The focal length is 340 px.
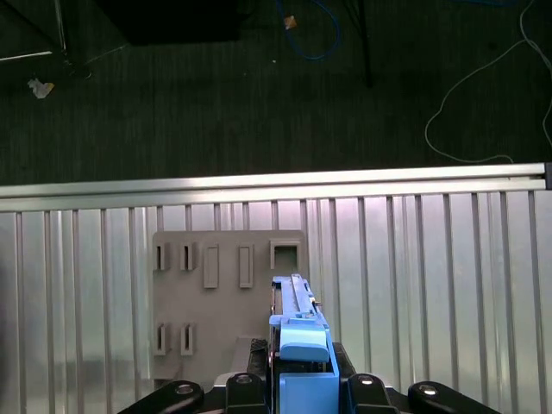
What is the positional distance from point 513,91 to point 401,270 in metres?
1.259

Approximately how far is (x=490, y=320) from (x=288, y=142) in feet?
3.145

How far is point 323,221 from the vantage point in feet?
1.550

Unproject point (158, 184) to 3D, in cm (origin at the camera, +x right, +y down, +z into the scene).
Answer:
(-16.3, -3.8, 47.1)

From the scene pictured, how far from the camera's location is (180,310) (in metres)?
0.457

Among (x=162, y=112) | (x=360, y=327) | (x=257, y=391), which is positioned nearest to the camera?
(x=257, y=391)

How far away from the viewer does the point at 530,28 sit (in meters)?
1.330

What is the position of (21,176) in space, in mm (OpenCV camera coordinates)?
(-977, -134, 1292)

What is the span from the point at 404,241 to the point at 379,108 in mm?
968

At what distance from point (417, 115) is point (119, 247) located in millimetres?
1208

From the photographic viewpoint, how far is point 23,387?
0.465 meters

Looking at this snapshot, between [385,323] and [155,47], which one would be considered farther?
[155,47]

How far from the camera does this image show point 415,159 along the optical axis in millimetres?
1305

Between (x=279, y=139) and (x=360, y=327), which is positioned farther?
(x=279, y=139)

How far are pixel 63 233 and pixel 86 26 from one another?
3.915 ft

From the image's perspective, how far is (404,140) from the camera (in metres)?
1.306

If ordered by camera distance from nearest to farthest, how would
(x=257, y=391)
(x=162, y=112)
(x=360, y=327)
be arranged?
(x=257, y=391) < (x=360, y=327) < (x=162, y=112)

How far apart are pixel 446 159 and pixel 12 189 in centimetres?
133.2

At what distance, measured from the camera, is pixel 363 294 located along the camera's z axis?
1.544 ft

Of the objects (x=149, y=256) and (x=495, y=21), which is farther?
(x=495, y=21)

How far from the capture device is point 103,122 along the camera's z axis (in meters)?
1.294

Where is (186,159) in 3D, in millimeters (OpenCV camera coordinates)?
(-339, -195, 1293)

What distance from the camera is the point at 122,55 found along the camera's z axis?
1.298 metres
